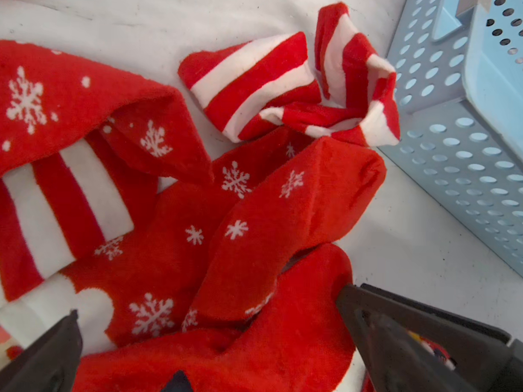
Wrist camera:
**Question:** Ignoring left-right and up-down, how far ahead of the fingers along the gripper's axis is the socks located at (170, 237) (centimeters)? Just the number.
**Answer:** 6.8

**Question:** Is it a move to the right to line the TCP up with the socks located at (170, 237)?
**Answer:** no

